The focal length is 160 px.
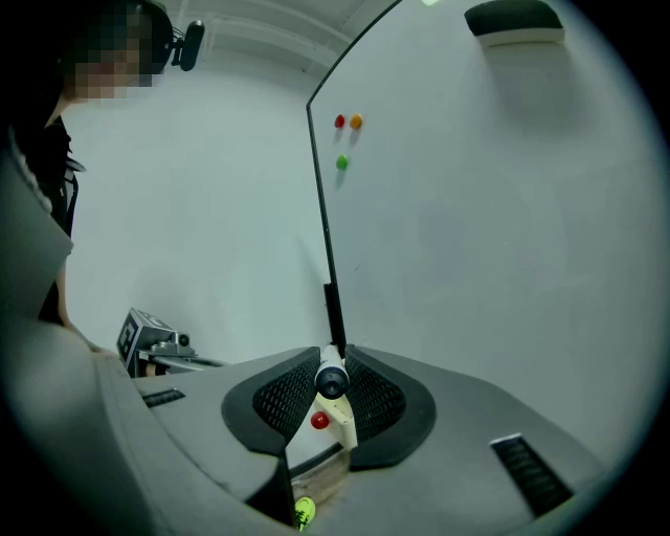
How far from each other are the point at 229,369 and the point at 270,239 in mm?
720

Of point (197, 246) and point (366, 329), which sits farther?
point (197, 246)

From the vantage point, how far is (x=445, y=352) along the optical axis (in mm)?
153

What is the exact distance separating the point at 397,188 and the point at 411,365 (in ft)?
0.67

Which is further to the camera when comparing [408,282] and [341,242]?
[341,242]

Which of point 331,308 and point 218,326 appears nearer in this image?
point 331,308

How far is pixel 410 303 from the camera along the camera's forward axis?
19.3cm

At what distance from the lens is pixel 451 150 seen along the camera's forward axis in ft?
0.42

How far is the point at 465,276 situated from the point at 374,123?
0.26 metres

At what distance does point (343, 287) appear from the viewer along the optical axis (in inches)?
12.09

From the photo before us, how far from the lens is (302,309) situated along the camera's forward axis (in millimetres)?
747

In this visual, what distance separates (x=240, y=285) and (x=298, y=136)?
1.02 meters

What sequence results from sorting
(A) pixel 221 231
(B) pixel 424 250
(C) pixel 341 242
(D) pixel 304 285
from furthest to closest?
(D) pixel 304 285 → (A) pixel 221 231 → (C) pixel 341 242 → (B) pixel 424 250

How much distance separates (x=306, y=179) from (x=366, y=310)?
886 millimetres

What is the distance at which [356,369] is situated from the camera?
8.4cm

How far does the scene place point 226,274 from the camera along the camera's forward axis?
0.58 meters

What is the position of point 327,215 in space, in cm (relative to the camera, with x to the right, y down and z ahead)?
(-1.8, -11.0, 33.2)

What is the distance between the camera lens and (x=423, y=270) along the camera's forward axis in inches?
6.94

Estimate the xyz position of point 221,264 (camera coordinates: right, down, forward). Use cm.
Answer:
(-47.0, -0.6, 57.0)

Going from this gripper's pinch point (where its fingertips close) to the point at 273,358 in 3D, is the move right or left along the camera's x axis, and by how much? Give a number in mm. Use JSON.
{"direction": "left", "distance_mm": 30}

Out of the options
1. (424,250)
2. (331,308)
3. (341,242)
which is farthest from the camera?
(331,308)

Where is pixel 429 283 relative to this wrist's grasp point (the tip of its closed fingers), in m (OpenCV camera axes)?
(0.118, -0.033, 0.064)

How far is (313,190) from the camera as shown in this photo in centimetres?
89.6

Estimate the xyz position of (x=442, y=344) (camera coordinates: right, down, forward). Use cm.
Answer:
(12.7, 9.4, 15.6)

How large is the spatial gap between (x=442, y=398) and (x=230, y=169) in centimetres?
96.4

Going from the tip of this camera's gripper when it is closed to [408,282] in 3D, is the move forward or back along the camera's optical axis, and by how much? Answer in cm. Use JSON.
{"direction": "forward", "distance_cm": 8.7}

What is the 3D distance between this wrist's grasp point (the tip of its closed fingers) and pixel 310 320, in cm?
70.2
